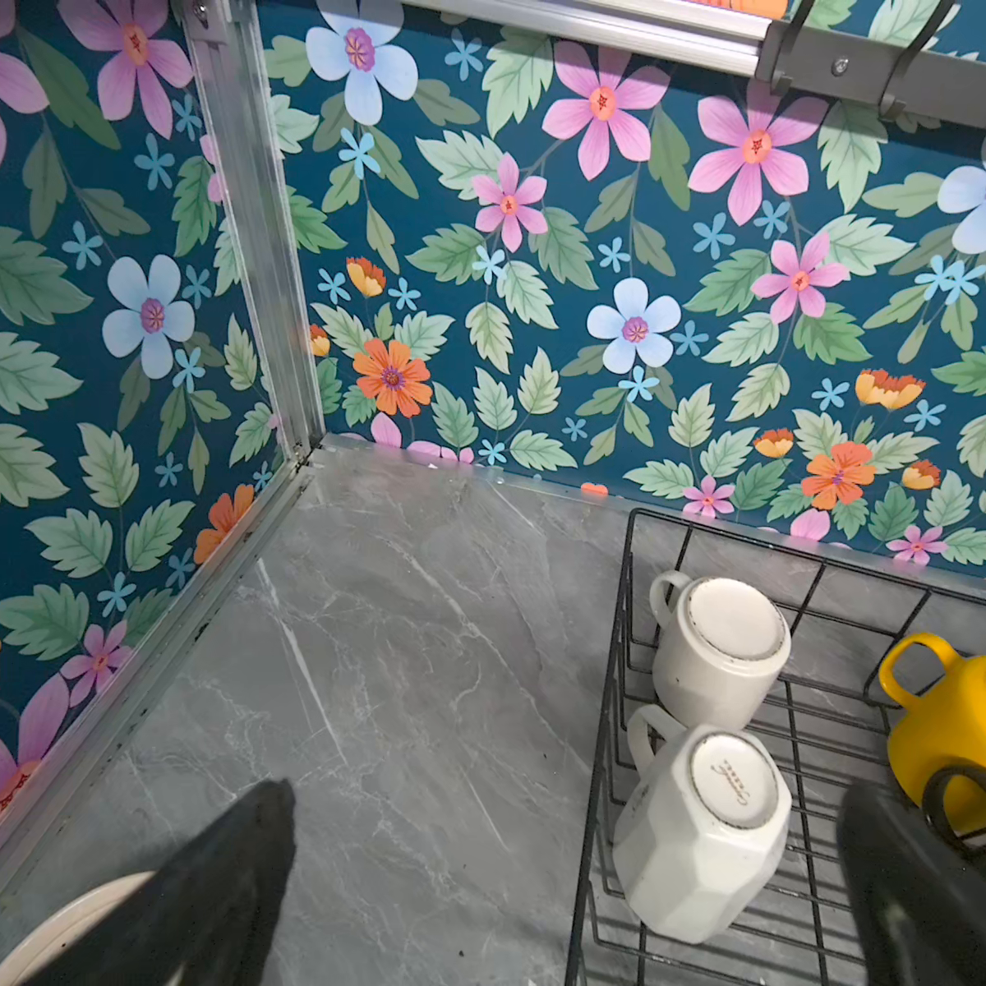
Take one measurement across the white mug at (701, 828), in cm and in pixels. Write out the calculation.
True size ≈ 12.1 cm
Opposite edges: (689, 943), (712, 726)
Size in pixels = sqrt((712 - 689)^2 + (943 - 726)^2) = 218 px
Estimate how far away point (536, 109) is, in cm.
43.3
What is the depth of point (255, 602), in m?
0.468
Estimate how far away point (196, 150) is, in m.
0.444
